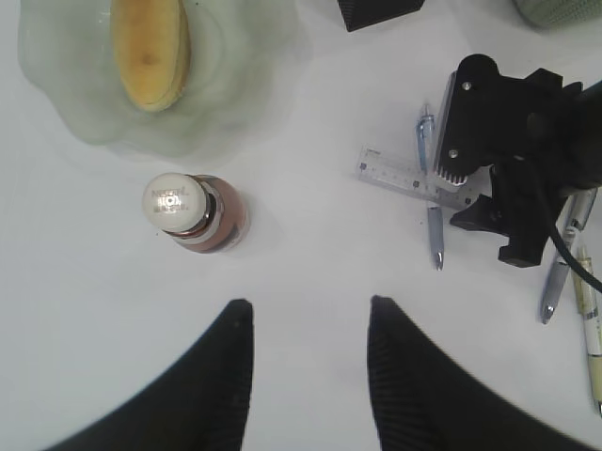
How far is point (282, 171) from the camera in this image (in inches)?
16.34

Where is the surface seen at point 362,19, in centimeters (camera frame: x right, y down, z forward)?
(5.4, -16.9, 41.2)

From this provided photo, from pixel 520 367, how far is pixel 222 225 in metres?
0.293

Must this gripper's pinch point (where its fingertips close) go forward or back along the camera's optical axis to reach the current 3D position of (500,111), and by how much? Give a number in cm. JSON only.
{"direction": "forward", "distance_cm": 15.6}

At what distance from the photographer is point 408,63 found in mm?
426

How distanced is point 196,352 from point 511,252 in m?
0.256

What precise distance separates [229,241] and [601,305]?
333mm

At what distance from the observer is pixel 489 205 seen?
317 millimetres

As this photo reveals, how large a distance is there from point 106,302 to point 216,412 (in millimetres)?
361

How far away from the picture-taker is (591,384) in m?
0.407

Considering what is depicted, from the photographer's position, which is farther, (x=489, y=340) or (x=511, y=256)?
(x=489, y=340)

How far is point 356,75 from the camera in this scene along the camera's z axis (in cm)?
42.4

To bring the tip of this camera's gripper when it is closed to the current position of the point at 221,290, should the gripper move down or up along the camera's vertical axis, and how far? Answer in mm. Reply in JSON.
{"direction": "down", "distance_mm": 39}

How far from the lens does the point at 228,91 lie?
414 mm

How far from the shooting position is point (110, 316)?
40.2 cm

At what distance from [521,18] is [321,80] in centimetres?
19.5

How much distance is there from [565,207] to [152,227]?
1.211ft

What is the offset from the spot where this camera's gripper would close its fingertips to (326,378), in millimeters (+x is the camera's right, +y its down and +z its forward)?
(20, 114, 281)

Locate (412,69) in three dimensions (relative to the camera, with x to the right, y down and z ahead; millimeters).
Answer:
(102, -128, 426)

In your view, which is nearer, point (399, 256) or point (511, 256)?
point (511, 256)

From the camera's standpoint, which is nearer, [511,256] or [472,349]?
[511,256]

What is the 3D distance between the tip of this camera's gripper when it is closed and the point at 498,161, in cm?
21.5

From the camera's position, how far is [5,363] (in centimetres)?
39.7

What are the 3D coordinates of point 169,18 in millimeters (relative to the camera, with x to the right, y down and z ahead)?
(-103, -150, 365)

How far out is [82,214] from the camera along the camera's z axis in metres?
0.408
